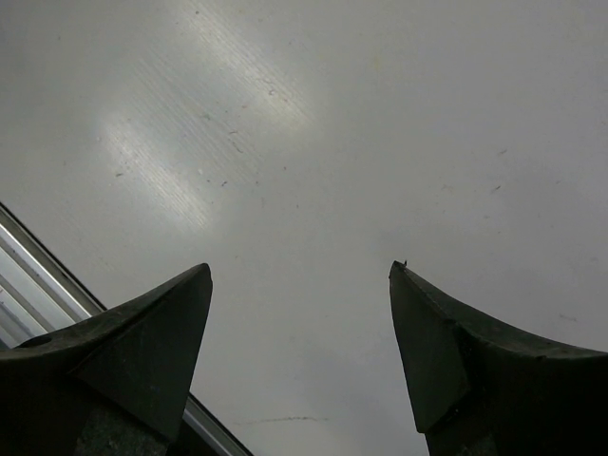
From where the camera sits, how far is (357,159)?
37.3 cm

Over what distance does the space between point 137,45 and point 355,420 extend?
0.445 m

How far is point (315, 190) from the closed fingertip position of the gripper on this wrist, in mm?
234

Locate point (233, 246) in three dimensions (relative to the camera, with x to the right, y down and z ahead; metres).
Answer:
(-0.080, 0.021, 0.382)

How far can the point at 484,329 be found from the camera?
8.3cm

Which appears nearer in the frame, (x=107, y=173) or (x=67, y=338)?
(x=67, y=338)

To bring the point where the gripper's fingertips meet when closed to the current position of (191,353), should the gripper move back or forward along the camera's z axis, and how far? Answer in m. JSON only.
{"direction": "back", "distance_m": 0.022}

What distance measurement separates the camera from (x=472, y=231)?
37.4cm

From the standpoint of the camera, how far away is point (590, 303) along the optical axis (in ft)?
1.230

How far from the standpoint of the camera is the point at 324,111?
1.219 feet

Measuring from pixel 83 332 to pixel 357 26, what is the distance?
372 mm

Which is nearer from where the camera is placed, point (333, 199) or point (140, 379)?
point (140, 379)

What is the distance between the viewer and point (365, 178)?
1.228 ft

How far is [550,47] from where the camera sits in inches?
14.25

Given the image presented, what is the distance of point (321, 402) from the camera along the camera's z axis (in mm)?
388

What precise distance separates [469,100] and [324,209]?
0.589ft

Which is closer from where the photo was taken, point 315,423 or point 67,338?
point 67,338

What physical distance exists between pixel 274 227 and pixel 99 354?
12.10 inches

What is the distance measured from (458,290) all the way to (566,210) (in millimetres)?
134

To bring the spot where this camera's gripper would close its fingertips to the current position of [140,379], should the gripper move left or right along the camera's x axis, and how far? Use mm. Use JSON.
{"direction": "left", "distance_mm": 36}

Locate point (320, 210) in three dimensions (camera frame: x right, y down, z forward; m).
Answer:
(0.009, -0.016, 0.377)

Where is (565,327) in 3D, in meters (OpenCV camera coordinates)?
(0.259, 0.103, 0.377)

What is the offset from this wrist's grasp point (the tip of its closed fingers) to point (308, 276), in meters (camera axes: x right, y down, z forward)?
(0.002, 0.033, 0.232)

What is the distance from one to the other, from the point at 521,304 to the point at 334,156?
24.1 cm

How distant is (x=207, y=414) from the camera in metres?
0.394
